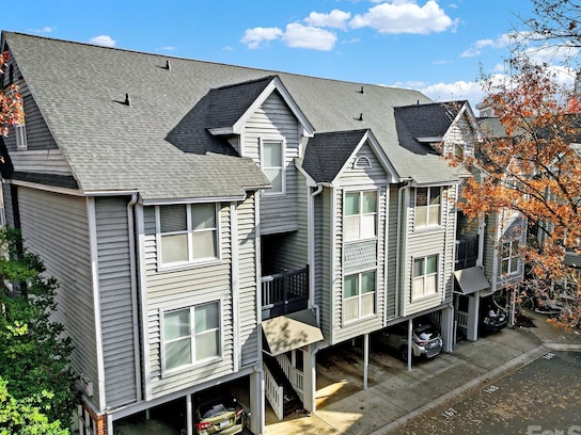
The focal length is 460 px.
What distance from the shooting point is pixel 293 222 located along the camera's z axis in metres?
16.3

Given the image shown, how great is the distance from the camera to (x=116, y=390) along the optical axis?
464 inches

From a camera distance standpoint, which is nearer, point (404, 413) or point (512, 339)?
point (404, 413)

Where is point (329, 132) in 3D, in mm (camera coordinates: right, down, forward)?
(1505, -3259, 17648)

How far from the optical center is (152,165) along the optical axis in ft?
41.0

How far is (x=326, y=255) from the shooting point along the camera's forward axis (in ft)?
53.9

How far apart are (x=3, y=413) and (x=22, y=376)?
3.57 feet

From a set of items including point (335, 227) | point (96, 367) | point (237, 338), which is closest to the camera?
point (96, 367)

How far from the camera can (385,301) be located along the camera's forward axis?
59.4ft

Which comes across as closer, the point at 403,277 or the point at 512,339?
the point at 403,277

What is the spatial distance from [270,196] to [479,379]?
1190 cm

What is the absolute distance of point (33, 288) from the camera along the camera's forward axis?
13.0 meters

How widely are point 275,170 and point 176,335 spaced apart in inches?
250

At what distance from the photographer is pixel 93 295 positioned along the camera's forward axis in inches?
444

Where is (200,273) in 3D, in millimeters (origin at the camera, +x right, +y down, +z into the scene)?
(-2534, 1581, 12806)

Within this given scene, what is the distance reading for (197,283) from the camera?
41.9ft

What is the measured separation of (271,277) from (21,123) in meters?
9.43

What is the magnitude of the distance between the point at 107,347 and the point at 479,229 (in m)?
18.6

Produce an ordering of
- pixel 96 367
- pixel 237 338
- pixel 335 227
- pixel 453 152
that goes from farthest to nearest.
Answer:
pixel 453 152
pixel 335 227
pixel 237 338
pixel 96 367

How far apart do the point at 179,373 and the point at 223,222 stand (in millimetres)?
4420

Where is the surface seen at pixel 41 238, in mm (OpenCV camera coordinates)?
(-8110, 685, 14920)

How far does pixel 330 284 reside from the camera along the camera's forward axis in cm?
1635

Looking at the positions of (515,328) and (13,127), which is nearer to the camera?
(13,127)
